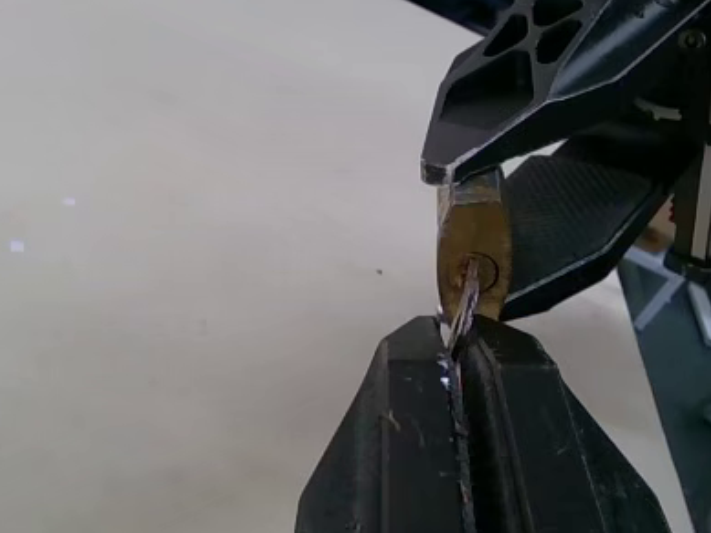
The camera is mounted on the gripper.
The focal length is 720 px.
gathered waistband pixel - No gathered waistband visible.
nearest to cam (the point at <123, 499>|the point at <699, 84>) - The point at <699, 84>.
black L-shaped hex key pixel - Black L-shaped hex key not visible.
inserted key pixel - <463, 305>
